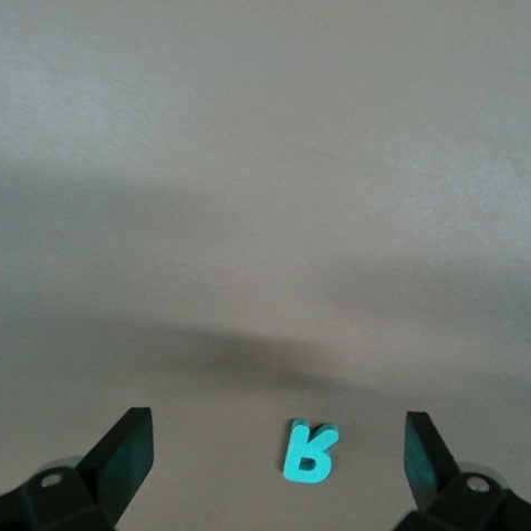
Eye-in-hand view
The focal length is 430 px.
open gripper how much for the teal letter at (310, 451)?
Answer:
I'd say 2.4 cm.
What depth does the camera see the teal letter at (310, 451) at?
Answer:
Close to 23.3 cm.
